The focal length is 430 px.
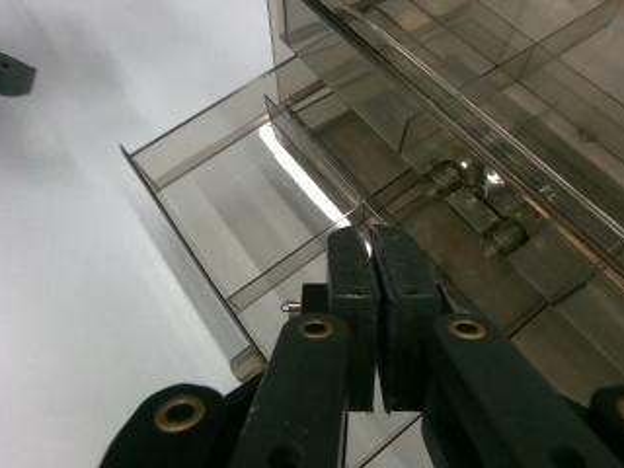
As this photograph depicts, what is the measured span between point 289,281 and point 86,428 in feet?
0.347

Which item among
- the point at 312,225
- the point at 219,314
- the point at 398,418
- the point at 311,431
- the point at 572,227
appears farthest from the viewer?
the point at 312,225

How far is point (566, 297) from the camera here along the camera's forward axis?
0.119 meters

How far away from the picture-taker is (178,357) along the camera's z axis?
194mm

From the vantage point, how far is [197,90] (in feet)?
0.890

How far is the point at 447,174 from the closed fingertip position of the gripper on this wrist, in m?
0.040

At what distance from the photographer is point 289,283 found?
20.9 centimetres

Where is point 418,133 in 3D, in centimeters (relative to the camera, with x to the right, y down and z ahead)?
(3.5, -3.3, 13.7)

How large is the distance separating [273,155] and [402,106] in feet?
0.393

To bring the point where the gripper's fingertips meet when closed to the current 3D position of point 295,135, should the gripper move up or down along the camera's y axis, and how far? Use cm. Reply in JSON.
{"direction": "up", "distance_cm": 5.8}

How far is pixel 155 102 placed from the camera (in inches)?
10.54

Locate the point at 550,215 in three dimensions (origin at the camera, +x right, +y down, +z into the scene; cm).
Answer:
(6.3, -0.5, 10.9)

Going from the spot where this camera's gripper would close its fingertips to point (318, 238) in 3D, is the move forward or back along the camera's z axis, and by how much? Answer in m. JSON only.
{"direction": "forward", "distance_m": 0.107}

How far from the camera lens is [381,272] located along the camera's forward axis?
0.285 ft

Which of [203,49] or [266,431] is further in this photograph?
[203,49]

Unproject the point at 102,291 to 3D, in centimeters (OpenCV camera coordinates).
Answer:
(-10.2, 2.8, 21.0)

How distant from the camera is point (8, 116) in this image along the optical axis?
0.266 meters

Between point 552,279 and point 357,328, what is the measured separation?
2.90 inches

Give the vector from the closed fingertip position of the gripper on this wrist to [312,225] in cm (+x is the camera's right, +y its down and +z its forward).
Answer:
(-1.3, -1.1, 11.1)

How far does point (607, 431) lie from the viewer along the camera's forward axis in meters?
0.051

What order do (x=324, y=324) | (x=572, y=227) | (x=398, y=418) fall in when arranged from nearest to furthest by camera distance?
(x=324, y=324)
(x=572, y=227)
(x=398, y=418)

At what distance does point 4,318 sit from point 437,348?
0.217m

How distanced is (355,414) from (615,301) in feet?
0.367

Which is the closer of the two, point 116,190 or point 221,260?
point 221,260

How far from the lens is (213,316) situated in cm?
20.2

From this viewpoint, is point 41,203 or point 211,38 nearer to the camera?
point 41,203

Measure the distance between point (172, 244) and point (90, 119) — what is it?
10.7 centimetres
